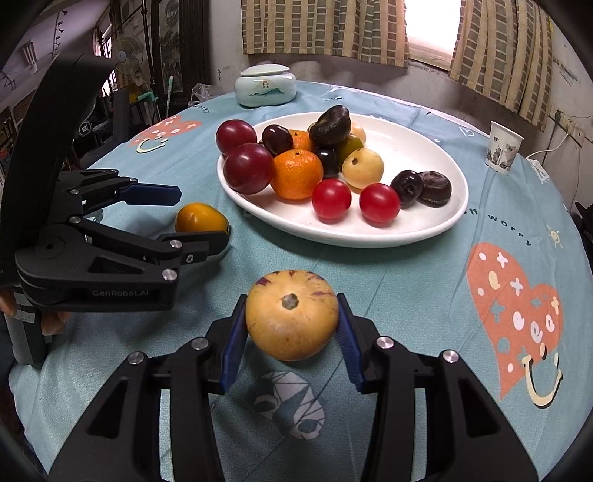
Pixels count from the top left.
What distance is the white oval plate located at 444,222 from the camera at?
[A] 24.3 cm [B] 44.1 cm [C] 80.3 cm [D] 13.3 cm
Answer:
[D]
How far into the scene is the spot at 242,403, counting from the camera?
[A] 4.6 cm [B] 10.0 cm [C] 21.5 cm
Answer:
[B]
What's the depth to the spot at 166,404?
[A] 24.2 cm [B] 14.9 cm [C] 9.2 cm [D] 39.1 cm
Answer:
[C]
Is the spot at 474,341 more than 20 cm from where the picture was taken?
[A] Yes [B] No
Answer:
[B]
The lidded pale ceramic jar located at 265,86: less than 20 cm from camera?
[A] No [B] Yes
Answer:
[A]
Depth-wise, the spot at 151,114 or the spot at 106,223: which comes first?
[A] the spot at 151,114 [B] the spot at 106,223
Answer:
[B]
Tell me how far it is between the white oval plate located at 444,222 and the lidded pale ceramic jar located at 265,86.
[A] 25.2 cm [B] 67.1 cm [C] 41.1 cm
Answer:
[C]
